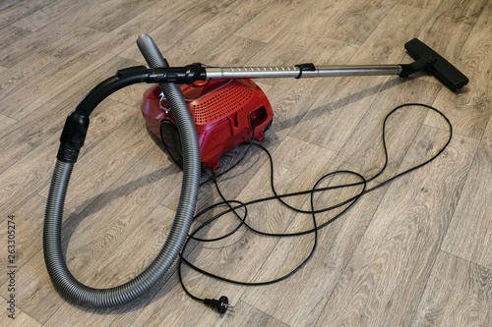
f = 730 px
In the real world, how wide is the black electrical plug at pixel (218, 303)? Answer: 0.03 meters
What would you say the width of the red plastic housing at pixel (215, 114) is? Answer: 0.23 meters
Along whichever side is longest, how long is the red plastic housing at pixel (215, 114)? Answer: 0.34 meters
